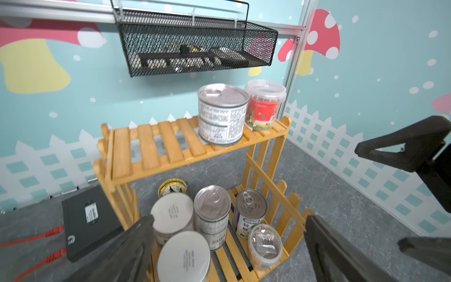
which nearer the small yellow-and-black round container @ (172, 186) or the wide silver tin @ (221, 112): the wide silver tin
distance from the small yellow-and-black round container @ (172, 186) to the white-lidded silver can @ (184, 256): 26 cm
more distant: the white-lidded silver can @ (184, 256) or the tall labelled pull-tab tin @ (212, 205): the tall labelled pull-tab tin
